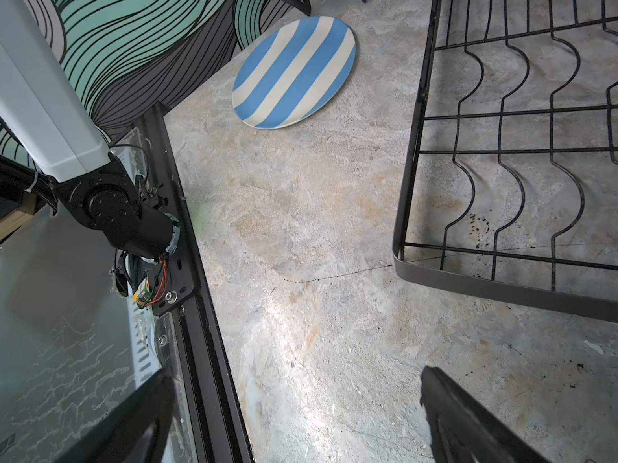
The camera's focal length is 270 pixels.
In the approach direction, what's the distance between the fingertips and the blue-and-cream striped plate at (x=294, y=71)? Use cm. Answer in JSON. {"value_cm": 40.8}
